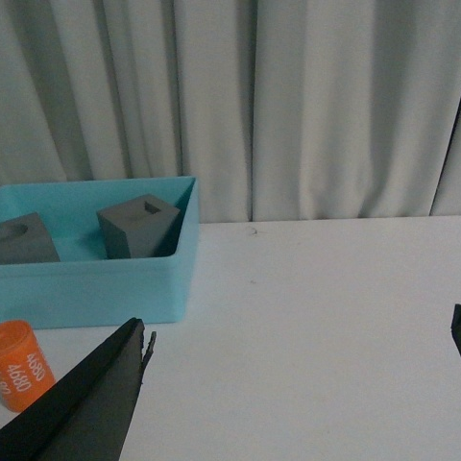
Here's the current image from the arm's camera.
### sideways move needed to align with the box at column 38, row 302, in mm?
263mm left

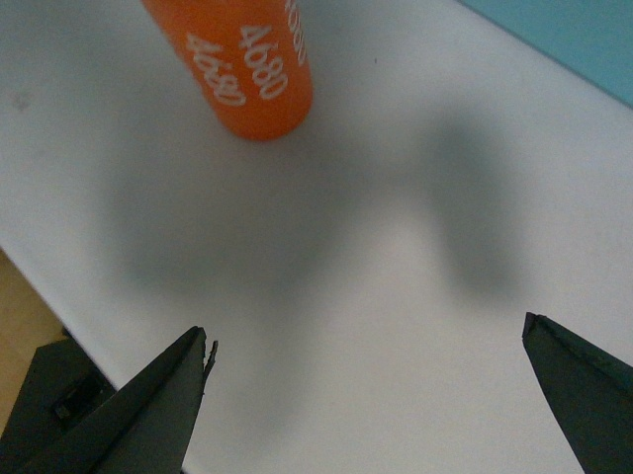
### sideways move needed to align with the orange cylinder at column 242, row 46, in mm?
32mm left

